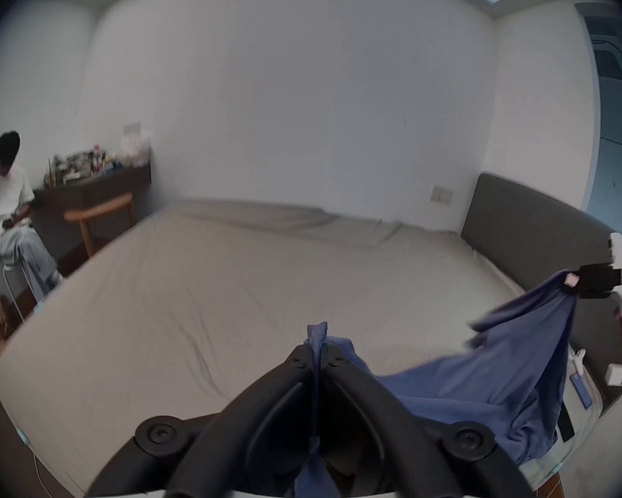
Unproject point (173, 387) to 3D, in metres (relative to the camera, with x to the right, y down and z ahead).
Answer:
(-0.260, 0.257, 0.308)

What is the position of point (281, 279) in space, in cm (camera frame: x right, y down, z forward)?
(-9.1, 9.5, 67.5)

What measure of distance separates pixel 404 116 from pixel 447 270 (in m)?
0.921

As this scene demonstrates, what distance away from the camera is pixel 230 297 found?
1.855 feet

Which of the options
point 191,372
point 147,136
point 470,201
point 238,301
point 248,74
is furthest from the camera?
point 470,201

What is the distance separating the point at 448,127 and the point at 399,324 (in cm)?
130.1

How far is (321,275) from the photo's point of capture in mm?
726

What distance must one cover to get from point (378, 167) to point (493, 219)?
80.2cm

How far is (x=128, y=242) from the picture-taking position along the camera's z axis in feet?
2.405

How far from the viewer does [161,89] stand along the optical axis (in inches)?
38.06

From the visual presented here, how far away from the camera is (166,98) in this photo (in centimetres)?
100.3

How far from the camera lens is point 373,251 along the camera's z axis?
0.941 m

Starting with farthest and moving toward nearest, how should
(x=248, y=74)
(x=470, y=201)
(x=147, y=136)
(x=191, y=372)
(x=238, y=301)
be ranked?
1. (x=470, y=201)
2. (x=147, y=136)
3. (x=248, y=74)
4. (x=238, y=301)
5. (x=191, y=372)

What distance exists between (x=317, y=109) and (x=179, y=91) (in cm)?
88.9

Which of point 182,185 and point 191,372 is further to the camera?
point 182,185

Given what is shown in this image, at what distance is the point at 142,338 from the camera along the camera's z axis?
382 mm

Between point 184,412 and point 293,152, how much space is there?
1261 mm

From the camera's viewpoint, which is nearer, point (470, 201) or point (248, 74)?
point (248, 74)

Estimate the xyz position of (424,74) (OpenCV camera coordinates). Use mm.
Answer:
(680, -1077, 952)

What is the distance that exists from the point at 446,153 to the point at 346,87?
0.756m

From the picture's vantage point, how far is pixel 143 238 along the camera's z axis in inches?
30.97

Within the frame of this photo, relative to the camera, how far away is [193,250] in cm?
75.6
